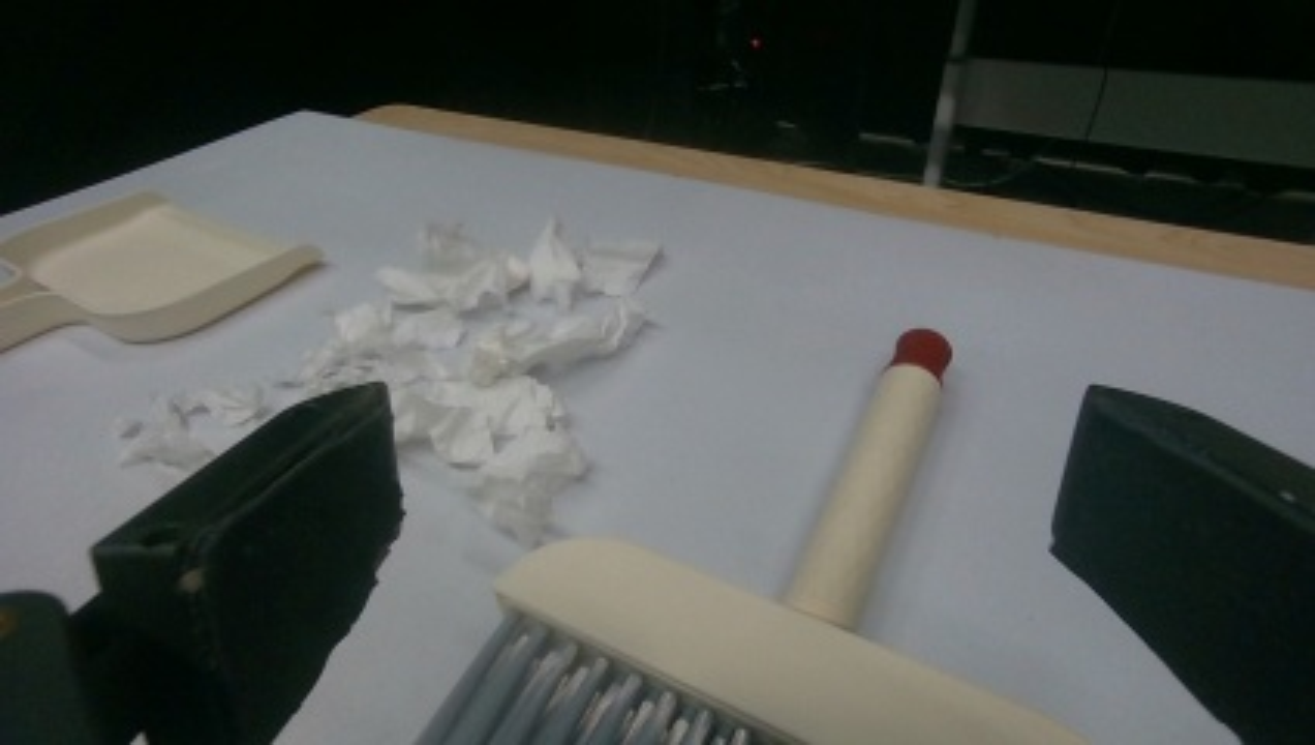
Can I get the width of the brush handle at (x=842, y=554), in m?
0.021 m
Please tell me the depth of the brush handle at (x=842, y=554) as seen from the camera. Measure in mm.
205 mm
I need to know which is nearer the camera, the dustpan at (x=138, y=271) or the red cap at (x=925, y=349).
The red cap
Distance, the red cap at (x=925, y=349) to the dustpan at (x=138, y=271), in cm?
42.3 cm
